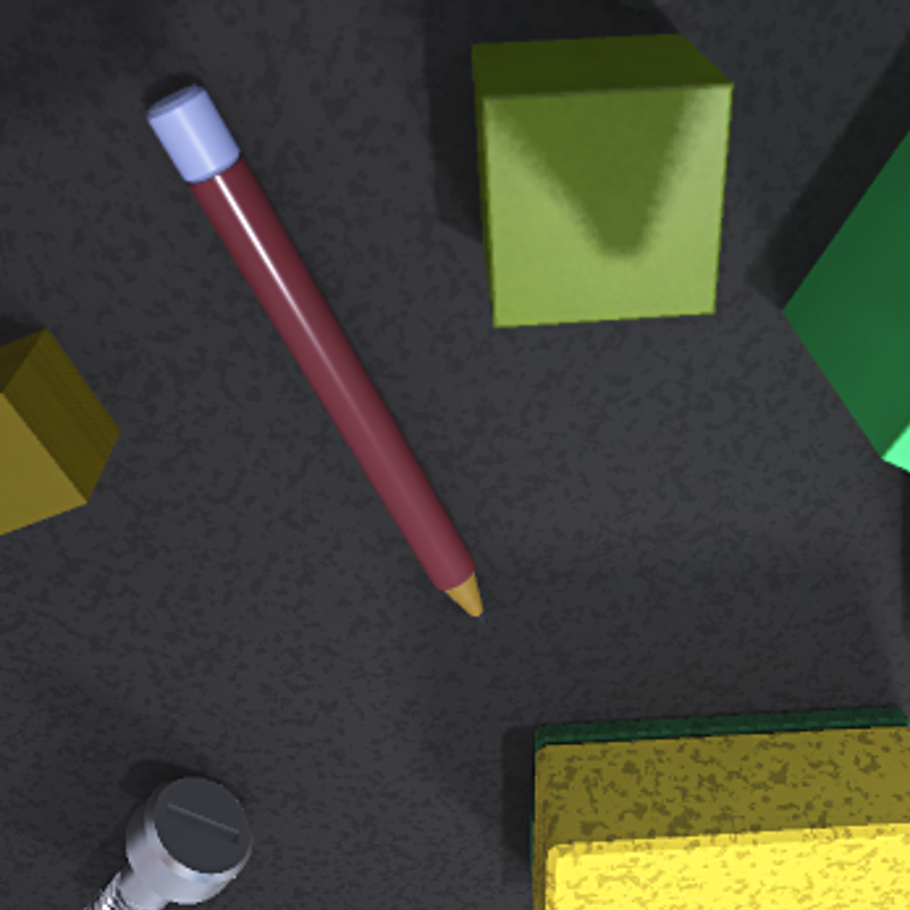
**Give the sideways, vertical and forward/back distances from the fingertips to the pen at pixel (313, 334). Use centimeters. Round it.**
3 centimeters to the left, 2 centimeters up, 11 centimeters forward

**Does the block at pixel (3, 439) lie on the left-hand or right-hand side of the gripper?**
left

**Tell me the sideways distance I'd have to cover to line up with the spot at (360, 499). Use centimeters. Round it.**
2 centimeters to the left

